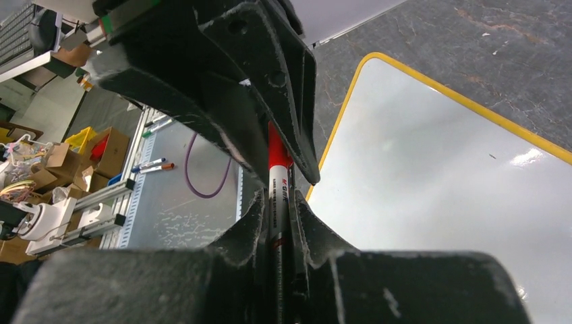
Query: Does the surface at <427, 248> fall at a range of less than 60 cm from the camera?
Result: Yep
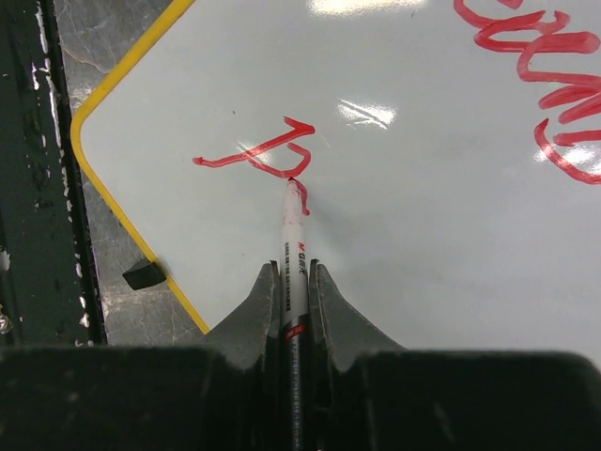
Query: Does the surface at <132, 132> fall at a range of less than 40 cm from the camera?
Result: Yep
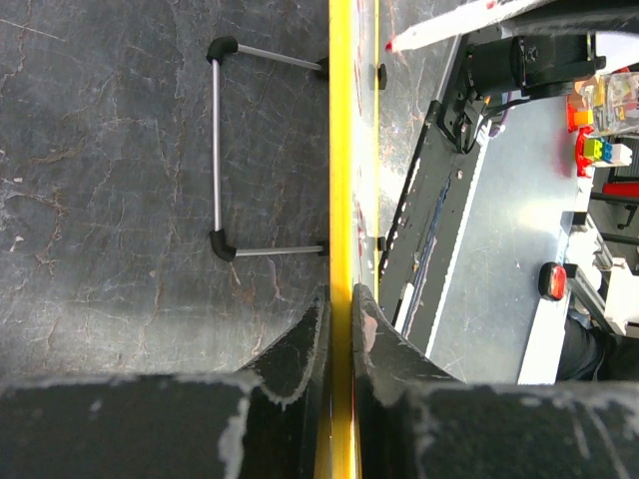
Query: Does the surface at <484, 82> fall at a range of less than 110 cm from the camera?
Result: Yep
